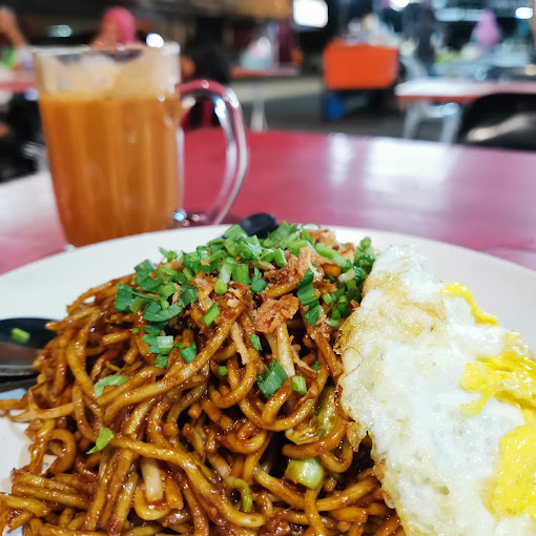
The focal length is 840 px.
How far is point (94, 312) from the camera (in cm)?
41.7
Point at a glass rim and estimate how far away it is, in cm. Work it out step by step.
Position in the image: (112, 49)
Opposite edges: (32, 52), (180, 47)
Size in the image = sqrt((180 - 32)**2 + (52 - 47)**2) = 148 px
True size ~ 8.1 cm
Distance from the camera = focal length * true size / size in the image = 840 * 8.1 / 148 = 46.0 cm
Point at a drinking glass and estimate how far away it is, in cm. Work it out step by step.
Position in the image: (127, 140)
Opposite edges: (58, 49), (192, 222)
Size in the image = sqrt((192 - 58)**2 + (222 - 49)**2) = 219 px
True size ~ 12.2 cm
Distance from the camera = focal length * true size / size in the image = 840 * 12.2 / 219 = 46.8 cm
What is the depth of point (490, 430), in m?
0.382
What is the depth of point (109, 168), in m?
0.470
